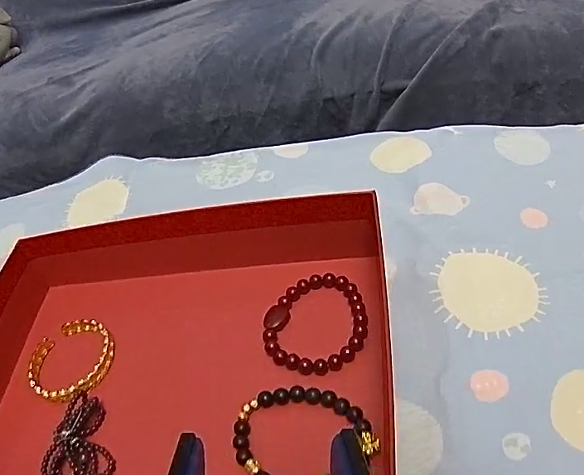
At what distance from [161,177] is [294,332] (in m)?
0.216

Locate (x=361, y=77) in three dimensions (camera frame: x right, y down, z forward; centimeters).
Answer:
(11.0, -25.4, 78.2)

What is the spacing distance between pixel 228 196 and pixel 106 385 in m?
0.173

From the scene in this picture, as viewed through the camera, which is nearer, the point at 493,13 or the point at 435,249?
the point at 435,249

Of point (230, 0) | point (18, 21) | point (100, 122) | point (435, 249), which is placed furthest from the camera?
point (18, 21)

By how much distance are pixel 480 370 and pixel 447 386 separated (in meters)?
0.020

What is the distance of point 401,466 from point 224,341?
0.398 feet

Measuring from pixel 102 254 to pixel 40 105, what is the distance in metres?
0.678

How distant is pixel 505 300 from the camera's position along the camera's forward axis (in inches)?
10.64

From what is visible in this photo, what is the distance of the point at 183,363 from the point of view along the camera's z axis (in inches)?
10.87

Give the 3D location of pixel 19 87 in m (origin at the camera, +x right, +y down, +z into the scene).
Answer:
(-0.536, -0.323, 0.904)

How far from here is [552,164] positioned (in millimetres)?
356

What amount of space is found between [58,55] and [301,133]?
0.607m

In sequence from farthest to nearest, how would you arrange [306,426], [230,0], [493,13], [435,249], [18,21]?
1. [18,21]
2. [230,0]
3. [493,13]
4. [435,249]
5. [306,426]

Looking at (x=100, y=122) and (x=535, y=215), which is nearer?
(x=535, y=215)

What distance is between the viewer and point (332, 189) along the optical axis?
371mm

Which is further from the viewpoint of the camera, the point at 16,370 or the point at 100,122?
the point at 100,122

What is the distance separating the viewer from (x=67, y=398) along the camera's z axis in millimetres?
268

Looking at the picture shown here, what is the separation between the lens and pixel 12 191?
0.886m

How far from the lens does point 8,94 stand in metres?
0.893

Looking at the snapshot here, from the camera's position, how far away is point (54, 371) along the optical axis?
0.944ft

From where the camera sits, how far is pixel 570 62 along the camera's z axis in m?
0.730

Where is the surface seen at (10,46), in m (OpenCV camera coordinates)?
(-0.708, -0.526, 1.124)
